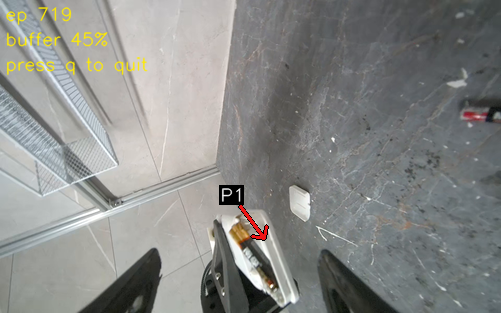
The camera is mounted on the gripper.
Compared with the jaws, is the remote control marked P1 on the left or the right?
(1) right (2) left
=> 1
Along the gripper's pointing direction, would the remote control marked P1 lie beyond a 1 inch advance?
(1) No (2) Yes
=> 1
